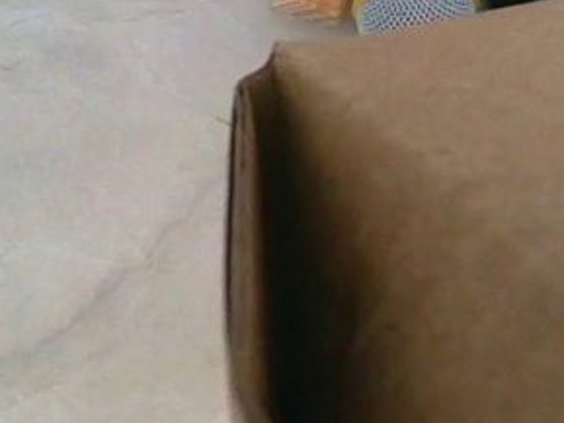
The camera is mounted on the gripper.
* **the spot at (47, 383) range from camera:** 0.299 m
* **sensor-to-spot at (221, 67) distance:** 0.334 m
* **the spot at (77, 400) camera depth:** 0.300 m
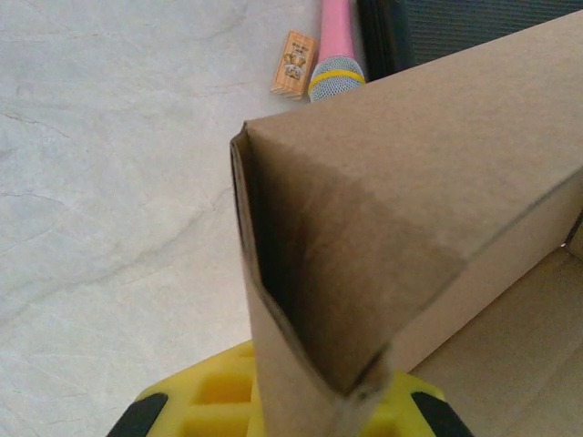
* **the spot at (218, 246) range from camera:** 0.309 m
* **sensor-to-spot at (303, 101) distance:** 0.342 m
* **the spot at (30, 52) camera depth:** 0.290 m
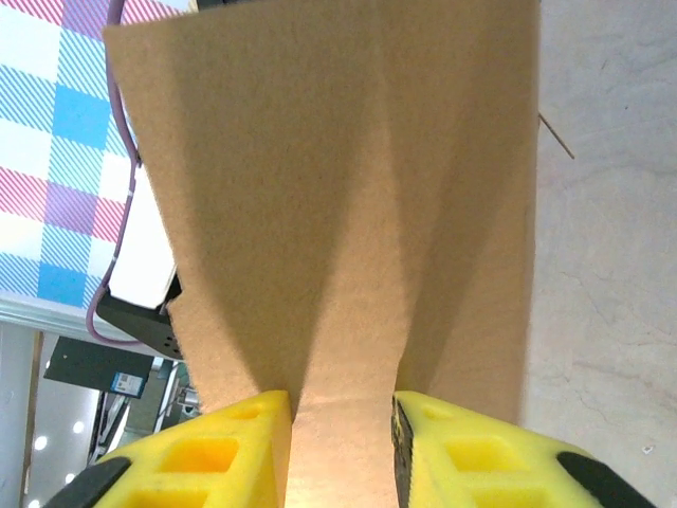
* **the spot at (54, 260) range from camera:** 0.785 m
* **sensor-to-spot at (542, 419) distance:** 0.413 m
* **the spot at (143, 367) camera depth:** 1.059 m
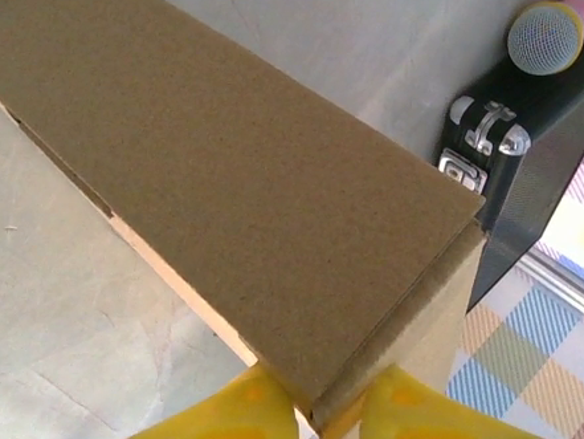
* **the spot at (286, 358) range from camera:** 0.079 m
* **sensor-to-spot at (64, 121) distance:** 0.109 m
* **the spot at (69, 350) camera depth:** 0.253 m
